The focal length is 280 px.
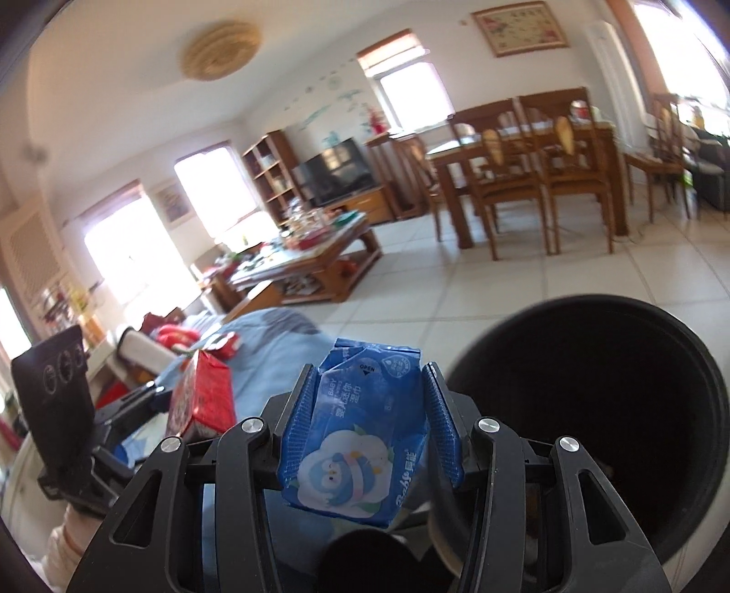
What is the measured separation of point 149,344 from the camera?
1.020 m

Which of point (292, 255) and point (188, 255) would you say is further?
point (188, 255)

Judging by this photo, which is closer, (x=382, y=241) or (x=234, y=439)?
(x=234, y=439)

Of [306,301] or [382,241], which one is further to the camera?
[382,241]

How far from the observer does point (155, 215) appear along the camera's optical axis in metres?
3.018

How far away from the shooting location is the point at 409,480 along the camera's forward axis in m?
0.088

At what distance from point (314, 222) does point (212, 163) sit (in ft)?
9.547

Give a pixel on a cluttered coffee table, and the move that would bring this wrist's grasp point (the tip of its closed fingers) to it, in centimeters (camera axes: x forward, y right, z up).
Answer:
[301, 264], offset (204.5, -50.5, 37.3)

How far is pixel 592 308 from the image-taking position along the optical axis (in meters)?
0.235

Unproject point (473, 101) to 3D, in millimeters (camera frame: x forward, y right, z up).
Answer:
(2595, 1311, 2502)

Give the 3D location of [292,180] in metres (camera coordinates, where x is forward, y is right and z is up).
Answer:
(4.124, -1.183, 2.030)

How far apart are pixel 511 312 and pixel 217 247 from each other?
13.003 ft

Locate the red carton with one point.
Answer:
(201, 402)

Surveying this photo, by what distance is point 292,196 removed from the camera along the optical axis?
4389 mm

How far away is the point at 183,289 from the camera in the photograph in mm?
3378

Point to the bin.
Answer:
(589, 411)

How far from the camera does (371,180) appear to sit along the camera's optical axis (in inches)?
140.27

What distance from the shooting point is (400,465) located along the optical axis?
91 millimetres

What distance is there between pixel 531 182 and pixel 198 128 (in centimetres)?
483.1

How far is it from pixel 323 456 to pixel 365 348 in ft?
0.158
